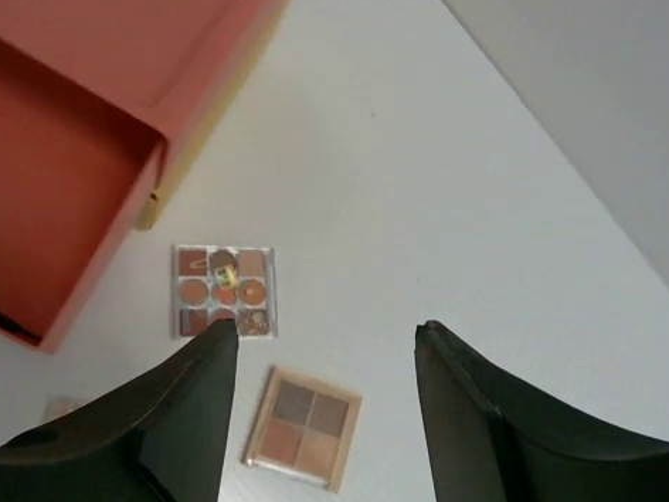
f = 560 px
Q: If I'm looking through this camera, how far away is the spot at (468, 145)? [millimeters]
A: 513 mm
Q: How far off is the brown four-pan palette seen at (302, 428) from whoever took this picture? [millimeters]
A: 384 mm
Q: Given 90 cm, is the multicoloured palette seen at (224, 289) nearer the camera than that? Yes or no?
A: yes
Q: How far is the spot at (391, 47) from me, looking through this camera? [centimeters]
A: 51.3 cm
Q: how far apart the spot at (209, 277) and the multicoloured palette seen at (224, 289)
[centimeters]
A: 1.4 cm
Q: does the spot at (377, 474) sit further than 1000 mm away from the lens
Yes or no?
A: no
